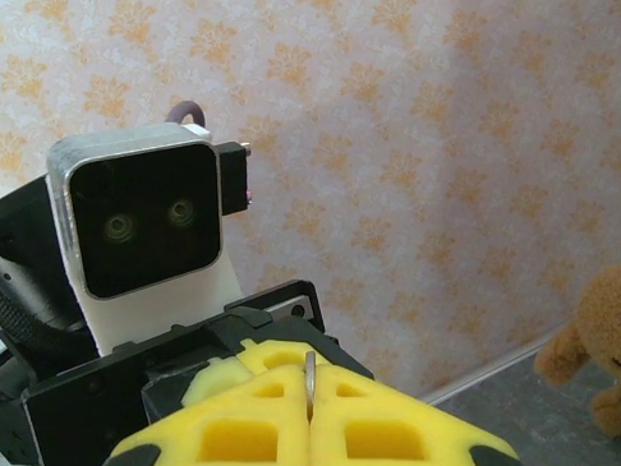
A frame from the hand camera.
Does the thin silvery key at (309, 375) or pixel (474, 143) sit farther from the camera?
pixel (474, 143)

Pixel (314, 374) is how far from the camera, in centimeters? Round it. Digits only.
9

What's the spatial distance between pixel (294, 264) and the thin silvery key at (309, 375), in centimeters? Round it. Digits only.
59

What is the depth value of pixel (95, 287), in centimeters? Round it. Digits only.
14

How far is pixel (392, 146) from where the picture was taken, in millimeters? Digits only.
642

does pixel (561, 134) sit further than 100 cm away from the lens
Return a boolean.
False

